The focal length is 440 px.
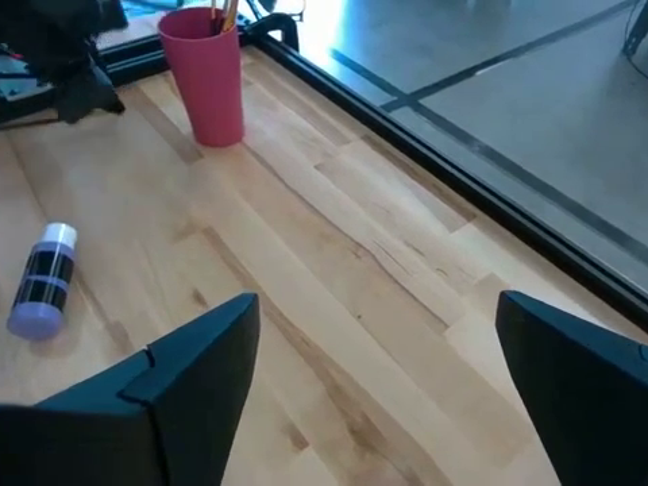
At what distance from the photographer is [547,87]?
2.165m

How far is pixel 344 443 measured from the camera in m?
0.303

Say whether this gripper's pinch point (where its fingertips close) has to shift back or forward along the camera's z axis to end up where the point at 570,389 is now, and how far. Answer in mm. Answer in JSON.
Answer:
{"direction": "back", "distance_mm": 32}

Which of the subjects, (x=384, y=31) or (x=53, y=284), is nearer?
(x=53, y=284)

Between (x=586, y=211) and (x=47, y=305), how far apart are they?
1.754 m

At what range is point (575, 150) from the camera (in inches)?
72.41

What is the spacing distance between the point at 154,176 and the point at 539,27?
2.862m

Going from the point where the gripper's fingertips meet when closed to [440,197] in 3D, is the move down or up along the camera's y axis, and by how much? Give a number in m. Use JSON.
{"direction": "up", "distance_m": 0.065}

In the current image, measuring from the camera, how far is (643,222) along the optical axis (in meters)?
1.568

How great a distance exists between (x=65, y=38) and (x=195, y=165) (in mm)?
165

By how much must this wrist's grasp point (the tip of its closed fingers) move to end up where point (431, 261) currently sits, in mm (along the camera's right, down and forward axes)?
(83, -1, 295)

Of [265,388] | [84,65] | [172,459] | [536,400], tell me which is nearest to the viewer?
[172,459]

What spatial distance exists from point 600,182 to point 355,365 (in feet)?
5.841

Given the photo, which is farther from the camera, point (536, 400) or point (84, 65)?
point (84, 65)

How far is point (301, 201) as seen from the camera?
454mm

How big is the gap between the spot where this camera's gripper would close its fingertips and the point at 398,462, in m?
0.229

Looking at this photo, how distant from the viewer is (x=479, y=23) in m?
2.623

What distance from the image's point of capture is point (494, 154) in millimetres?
1819

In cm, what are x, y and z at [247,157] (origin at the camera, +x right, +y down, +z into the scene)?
(-8.5, -9.7, 50.0)

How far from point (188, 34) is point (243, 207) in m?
0.187

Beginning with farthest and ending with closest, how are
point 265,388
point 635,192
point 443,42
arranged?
point 443,42 → point 635,192 → point 265,388

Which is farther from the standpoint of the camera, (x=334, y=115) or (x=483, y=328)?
(x=334, y=115)

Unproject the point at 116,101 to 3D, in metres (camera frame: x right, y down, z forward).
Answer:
(-0.204, -0.139, 0.441)

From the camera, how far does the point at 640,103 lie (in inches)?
81.62

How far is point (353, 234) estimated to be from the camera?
425 mm

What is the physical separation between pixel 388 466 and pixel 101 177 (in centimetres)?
40.0

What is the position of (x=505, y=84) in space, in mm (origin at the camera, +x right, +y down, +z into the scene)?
(929, -812, 2184)
